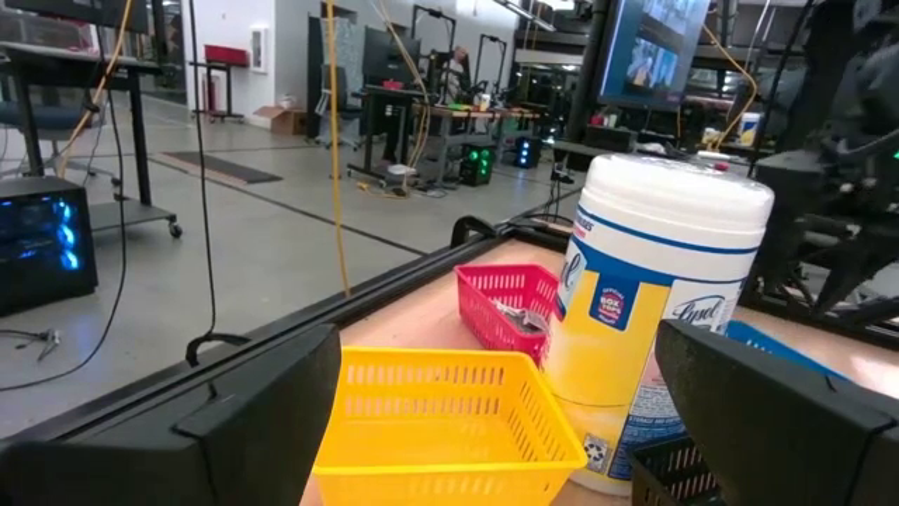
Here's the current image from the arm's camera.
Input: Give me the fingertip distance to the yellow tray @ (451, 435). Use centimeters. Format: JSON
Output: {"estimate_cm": 24.4}
